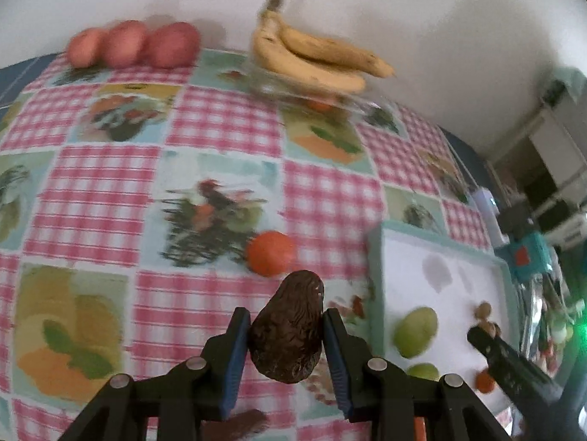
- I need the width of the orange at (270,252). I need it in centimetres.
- roughly 3.8 centimetres
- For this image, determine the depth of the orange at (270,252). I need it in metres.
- 0.190 metres from the camera.
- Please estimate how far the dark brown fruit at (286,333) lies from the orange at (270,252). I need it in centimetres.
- ~9.6 centimetres
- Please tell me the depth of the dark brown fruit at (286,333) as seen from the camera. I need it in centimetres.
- Maybe 9.9 centimetres.
